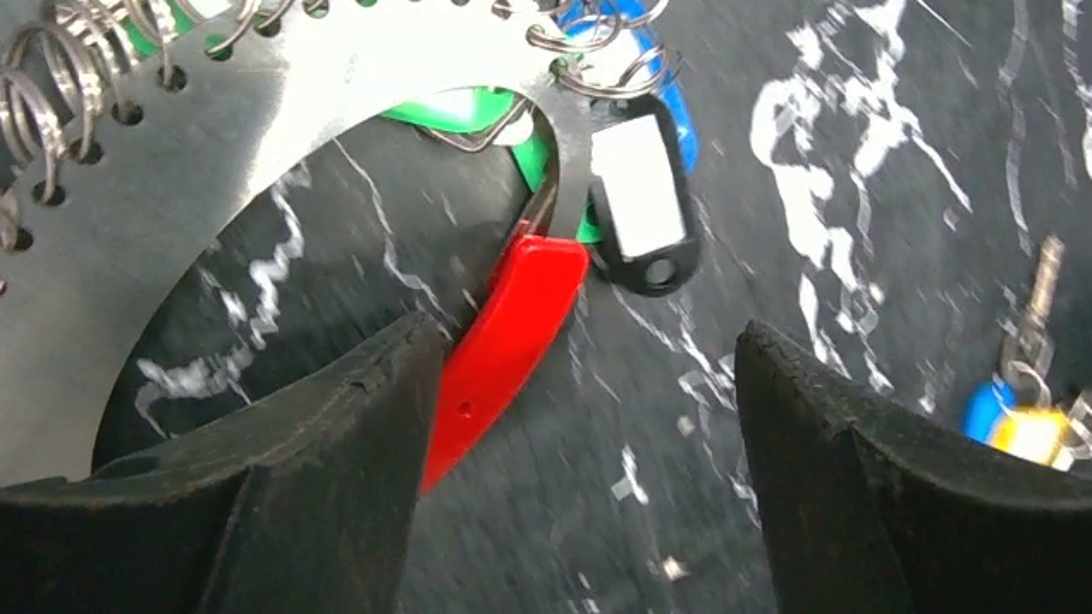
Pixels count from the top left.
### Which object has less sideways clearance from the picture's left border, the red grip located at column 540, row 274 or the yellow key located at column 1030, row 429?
the red grip

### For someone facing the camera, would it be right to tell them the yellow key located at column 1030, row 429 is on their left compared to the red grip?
yes

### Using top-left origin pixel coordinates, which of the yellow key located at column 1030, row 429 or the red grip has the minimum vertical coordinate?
the red grip

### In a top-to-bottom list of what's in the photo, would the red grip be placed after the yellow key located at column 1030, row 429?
no

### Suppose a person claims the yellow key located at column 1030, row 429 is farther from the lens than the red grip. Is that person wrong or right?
right

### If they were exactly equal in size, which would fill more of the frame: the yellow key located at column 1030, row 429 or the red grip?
the red grip

